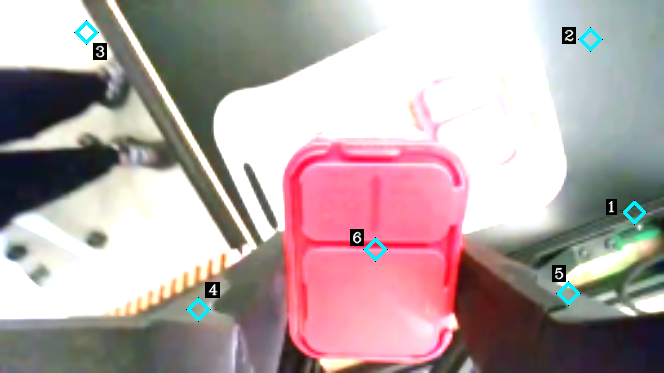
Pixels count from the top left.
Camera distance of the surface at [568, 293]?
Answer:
66 mm
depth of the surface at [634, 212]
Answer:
277 mm
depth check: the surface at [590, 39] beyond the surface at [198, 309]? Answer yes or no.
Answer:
yes
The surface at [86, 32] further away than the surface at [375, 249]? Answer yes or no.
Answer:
yes
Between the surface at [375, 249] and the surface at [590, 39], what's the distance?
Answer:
276 mm
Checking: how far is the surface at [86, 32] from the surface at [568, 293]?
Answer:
1293 mm
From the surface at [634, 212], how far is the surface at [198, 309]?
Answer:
349 mm
